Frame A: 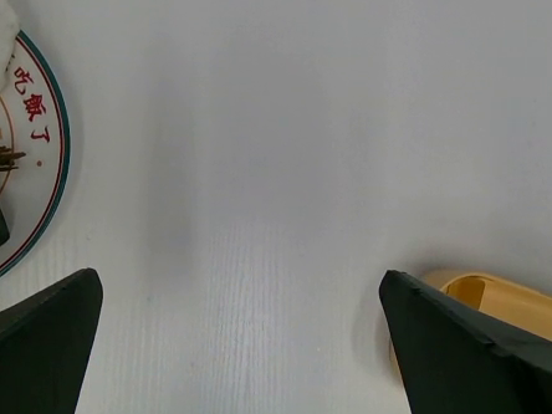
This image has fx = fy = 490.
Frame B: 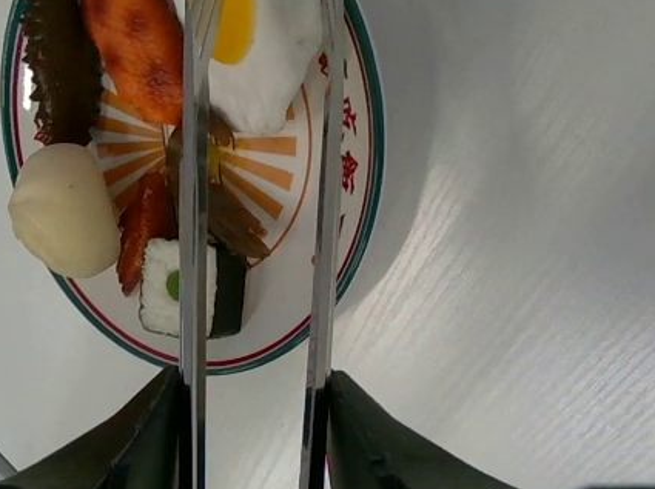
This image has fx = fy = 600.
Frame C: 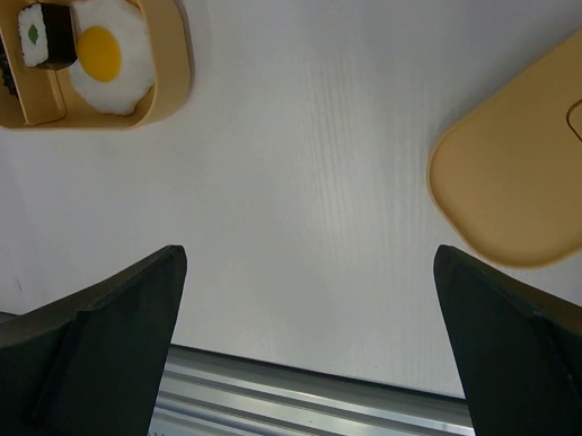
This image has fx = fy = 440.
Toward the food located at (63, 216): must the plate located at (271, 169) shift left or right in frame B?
left
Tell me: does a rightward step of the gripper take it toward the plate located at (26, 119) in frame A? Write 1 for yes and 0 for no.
0
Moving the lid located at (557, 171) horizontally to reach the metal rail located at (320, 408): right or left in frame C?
left
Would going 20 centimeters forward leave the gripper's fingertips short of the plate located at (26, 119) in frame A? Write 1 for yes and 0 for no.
0
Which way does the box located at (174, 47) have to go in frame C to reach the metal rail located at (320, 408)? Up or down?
down
